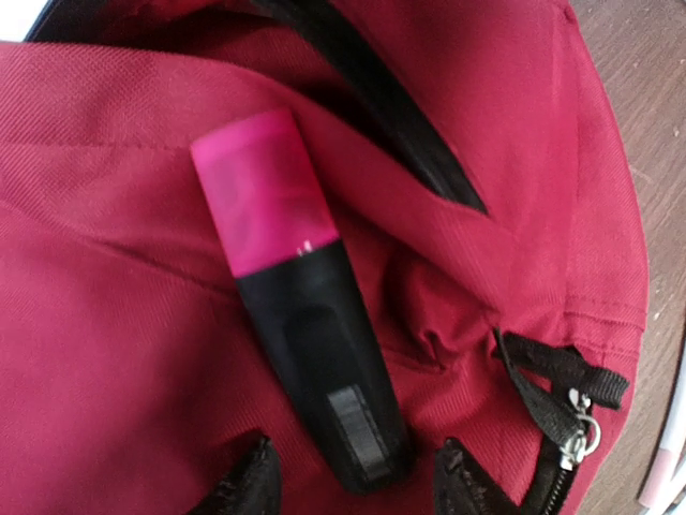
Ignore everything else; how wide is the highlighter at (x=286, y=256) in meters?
Approximately 0.026 m.
